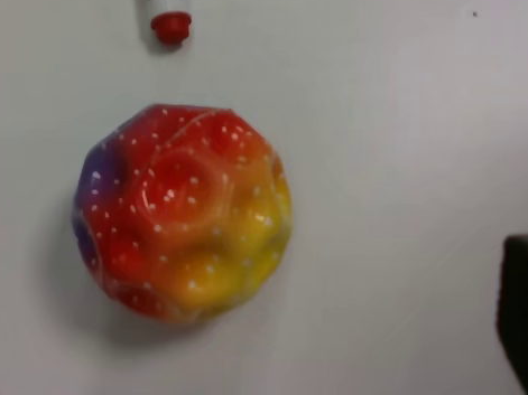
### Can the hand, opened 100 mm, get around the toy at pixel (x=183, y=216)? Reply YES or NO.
YES.

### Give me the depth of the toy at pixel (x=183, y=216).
Depth: 175 mm.

